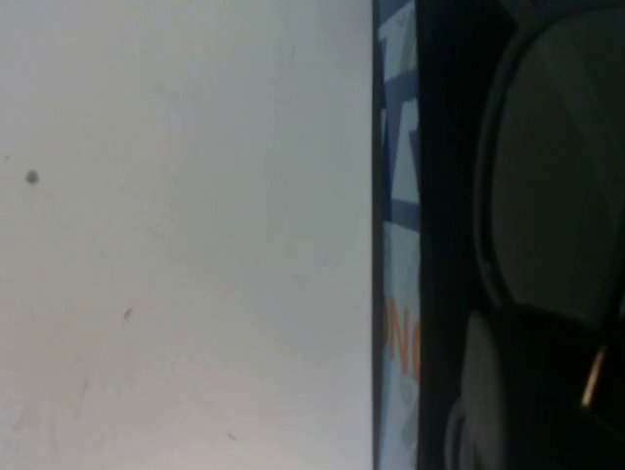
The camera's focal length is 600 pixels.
In terms of depth, which comes first from the camera: the spot at (445, 39) or the spot at (25, 338)?

Of the spot at (445, 39) and the spot at (25, 338), the camera is closer to the spot at (445, 39).

What depth would a depth sensor at the camera report for the spot at (445, 201)?

The camera sees the spot at (445, 201) at a depth of 0.151 metres.

How far away from the viewer does the spot at (583, 414) sit?

From the lens, the spot at (583, 414) is about 0.076 metres away.

is the spot at (38, 298) closer than 0.26 metres to the camera
Write 1 for yes and 0 for no.

1

